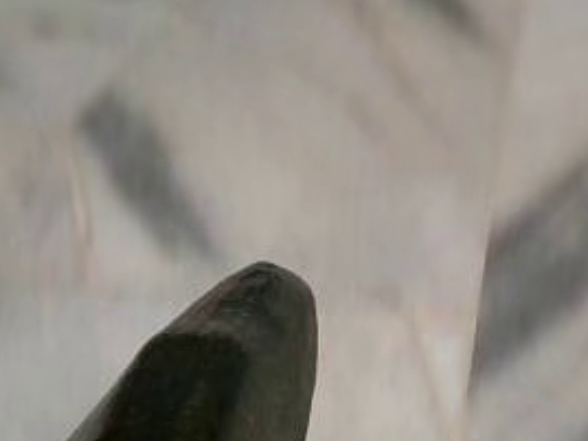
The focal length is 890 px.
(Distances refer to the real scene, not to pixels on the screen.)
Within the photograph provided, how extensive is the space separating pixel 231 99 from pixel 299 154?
0.261 feet

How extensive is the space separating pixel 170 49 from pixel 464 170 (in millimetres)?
281

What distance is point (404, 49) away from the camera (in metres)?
0.80

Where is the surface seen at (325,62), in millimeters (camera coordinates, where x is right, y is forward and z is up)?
(31, 800, 139)

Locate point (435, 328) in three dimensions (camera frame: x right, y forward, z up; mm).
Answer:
(115, 712, -87)

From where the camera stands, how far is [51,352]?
724 mm

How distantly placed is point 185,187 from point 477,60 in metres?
0.28

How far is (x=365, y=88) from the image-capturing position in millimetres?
787

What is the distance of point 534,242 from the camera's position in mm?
729

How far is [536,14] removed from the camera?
796 millimetres

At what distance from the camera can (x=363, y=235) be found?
74.0 cm

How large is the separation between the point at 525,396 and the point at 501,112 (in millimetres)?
247

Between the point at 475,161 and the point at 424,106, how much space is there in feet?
0.22

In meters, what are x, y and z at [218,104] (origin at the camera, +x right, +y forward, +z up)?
(-0.061, 0.797, 0.100)

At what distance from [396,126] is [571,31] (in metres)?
0.19

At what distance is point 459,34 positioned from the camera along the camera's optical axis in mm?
796

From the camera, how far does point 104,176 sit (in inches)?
30.65

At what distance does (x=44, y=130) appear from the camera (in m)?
0.80
